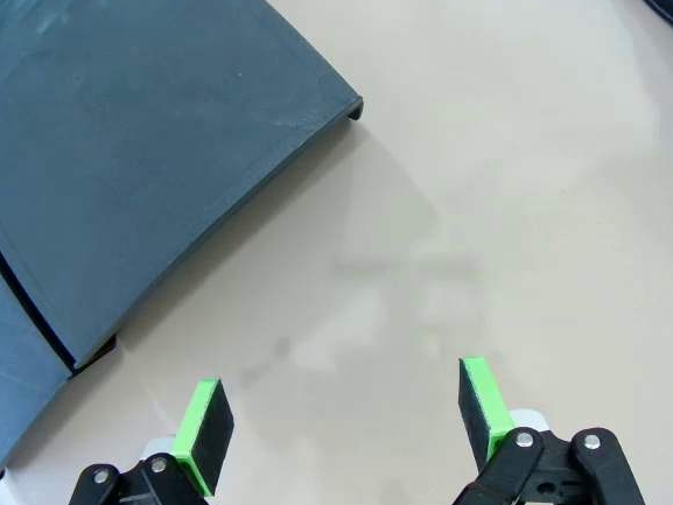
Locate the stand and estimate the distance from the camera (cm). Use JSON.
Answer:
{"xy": [125, 146], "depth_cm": 19.9}

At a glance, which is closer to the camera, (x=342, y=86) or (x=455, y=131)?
(x=342, y=86)

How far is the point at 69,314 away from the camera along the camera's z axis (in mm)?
204

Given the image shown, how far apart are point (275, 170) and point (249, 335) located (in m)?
0.107

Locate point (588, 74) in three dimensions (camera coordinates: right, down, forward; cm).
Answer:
(17.1, -12.2, 23.5)

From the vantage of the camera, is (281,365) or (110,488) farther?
(281,365)

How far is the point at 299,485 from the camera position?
0.238m

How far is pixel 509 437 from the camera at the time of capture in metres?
0.091

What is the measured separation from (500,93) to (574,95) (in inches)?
2.07

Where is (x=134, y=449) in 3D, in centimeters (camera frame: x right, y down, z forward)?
(-14.6, 14.2, 25.9)

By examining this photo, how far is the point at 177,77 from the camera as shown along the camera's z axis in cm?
19.6

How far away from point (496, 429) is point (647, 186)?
0.731 feet

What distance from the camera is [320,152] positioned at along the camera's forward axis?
25.8 centimetres

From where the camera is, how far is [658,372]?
207 millimetres

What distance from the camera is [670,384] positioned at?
20.4cm

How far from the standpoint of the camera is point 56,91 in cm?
19.6

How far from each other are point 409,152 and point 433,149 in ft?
0.047
